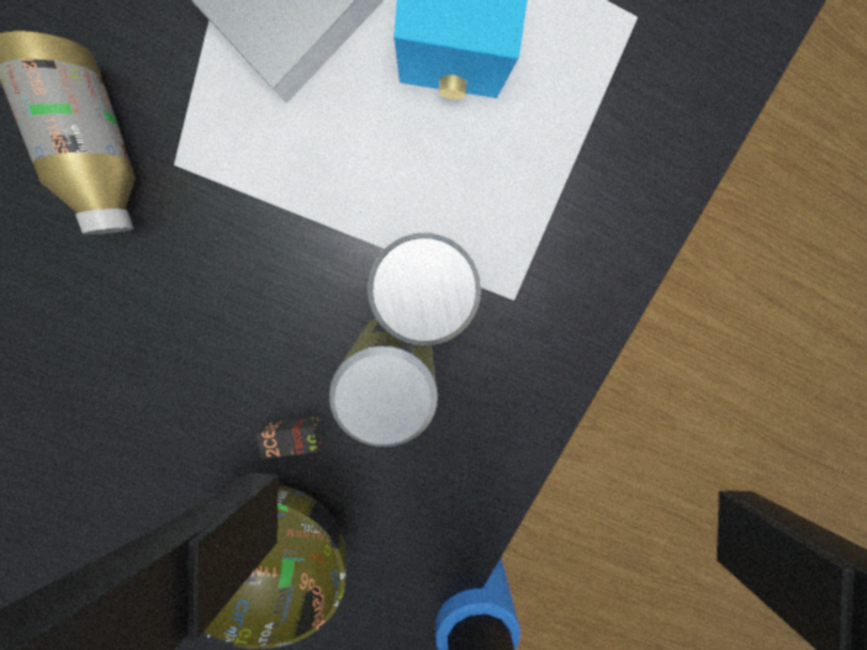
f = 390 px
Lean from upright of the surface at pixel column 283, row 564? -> 90 degrees
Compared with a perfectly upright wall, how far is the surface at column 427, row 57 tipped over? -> 0 degrees
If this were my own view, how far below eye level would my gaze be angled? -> 78 degrees
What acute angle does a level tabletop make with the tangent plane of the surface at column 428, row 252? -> 0 degrees
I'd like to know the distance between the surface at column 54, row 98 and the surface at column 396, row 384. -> 28.9 centimetres
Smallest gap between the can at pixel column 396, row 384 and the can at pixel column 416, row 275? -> 0.5 centimetres
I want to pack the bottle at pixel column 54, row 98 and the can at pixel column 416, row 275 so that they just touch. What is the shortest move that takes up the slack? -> 19.1 centimetres
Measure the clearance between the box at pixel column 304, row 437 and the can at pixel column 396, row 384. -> 6.5 centimetres
